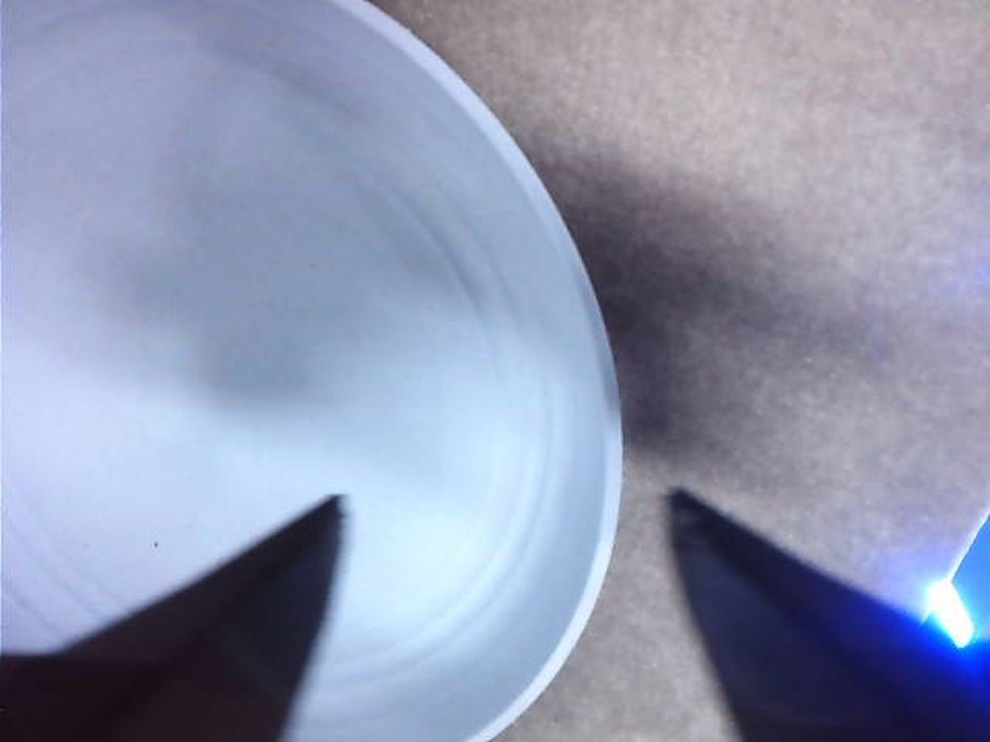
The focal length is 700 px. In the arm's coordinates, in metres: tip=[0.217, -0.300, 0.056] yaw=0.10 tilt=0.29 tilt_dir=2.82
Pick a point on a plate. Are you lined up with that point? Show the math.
Plate: at (297, 282)
Spot straight below the gripper: (554, 465)
Gap right in the picture ≈ -0.063 m
Gap up in the picture ≈ 0.040 m
Picture right, in the arm's axes = (cos(yaw), sin(yaw)) = (cos(0.10), sin(0.10)) = (0.995, 0.100)
Picture up, in the arm's axes = (-sin(yaw), cos(yaw)) = (-0.100, 0.995)
Move = gap right × picture right + gap up × picture up = -0.063 × (0.995, 0.100) + 0.040 × (-0.100, 0.995) = (-0.067, 0.034) m
Goal = tip + move = (0.217, -0.300) + (-0.067, 0.034) = (0.150, -0.266) m
Length of the move = √((-0.067)² + 0.034²) = 0.075 m
Lined up (within 0.02 m)? 0.075 ≥ 0.02, so no
